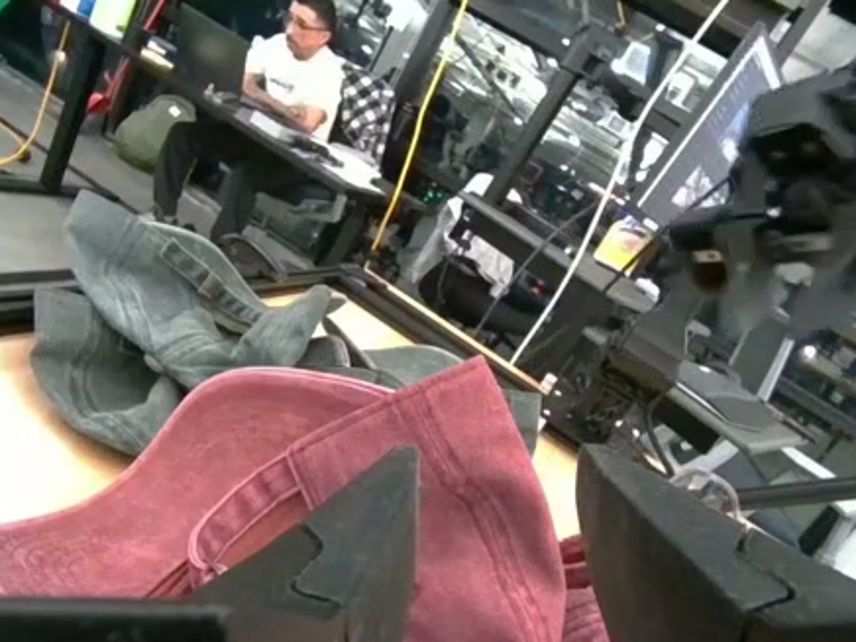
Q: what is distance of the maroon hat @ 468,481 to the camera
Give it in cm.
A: Maybe 25.5 cm.
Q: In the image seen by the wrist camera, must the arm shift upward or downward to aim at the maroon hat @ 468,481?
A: Go down to aim at the maroon hat @ 468,481.
